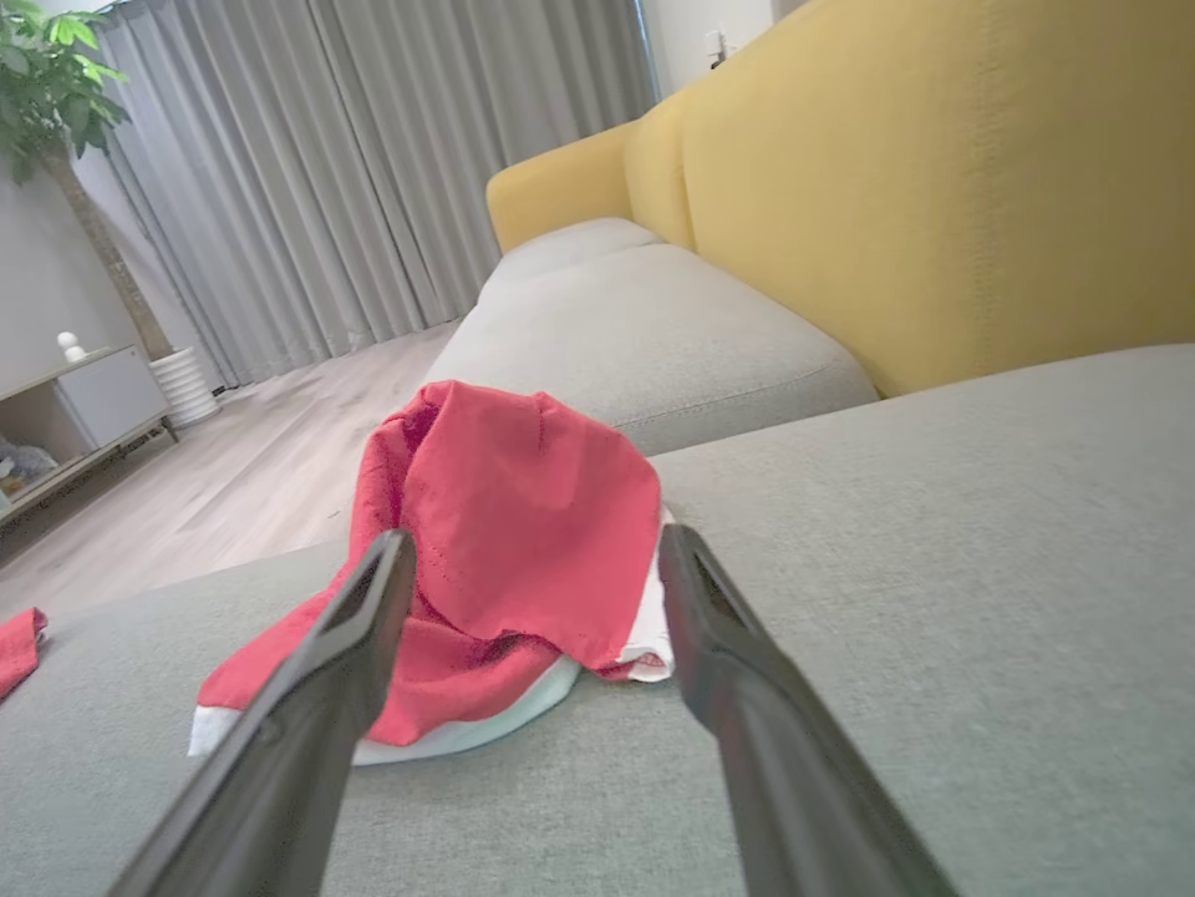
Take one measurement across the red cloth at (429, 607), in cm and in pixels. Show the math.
Actual span ≈ 14.5 cm
Endpoints: (402, 744), (475, 386)
Span in the image = √((475 − 402)² + (744 − 386)²) = 365 px
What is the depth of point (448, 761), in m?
0.227
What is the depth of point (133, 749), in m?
0.294
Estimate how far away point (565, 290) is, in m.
1.152
